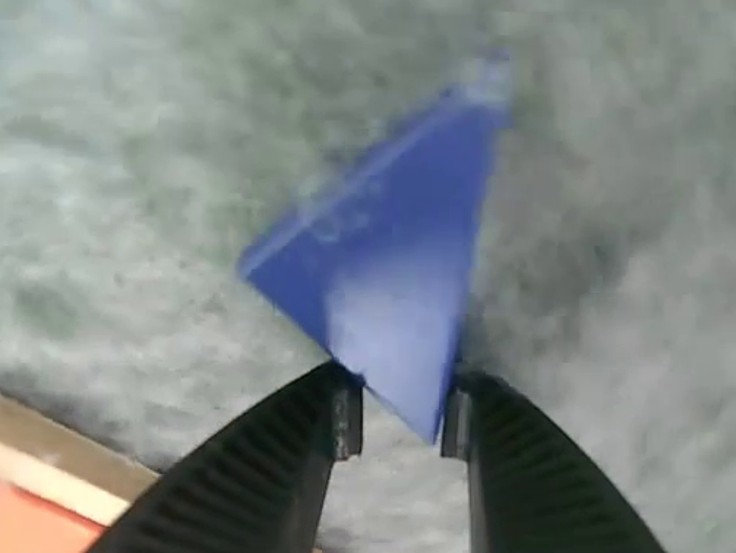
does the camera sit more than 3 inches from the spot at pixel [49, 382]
Yes.
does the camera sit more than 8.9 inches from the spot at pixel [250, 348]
No.
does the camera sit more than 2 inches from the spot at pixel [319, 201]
Yes.
